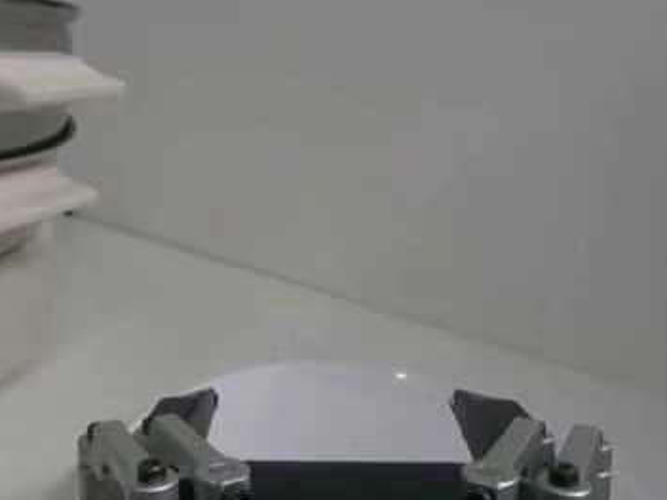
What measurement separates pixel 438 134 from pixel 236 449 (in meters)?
0.319

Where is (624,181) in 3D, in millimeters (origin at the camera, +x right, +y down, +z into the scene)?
(235, -55, 514)

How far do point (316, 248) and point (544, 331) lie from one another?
0.725 ft

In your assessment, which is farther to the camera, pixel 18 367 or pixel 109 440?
pixel 18 367

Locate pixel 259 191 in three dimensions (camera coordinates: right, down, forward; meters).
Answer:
(-0.072, -0.056, 0.593)

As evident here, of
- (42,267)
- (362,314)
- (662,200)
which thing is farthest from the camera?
(362,314)

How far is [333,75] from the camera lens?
1.804 feet

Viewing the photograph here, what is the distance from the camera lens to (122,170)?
62.2 cm

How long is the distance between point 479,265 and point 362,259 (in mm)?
107

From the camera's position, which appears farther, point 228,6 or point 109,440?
point 228,6

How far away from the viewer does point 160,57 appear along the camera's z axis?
0.582 metres

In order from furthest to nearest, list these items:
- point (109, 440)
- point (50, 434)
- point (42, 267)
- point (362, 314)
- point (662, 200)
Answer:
point (362, 314) > point (662, 200) > point (42, 267) > point (50, 434) > point (109, 440)

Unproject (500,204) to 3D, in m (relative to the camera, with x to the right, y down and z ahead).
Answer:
(0.143, -0.039, 0.543)

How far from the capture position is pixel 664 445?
473 mm

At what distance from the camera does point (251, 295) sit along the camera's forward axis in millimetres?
562

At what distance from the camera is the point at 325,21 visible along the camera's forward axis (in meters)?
0.541

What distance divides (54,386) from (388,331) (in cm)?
28.4

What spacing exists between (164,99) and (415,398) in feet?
1.200

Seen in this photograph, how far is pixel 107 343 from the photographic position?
1.444ft

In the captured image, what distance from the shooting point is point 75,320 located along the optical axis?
458 mm

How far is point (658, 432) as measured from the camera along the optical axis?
0.490 metres

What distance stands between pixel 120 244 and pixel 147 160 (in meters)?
0.087

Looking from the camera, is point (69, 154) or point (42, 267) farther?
point (69, 154)
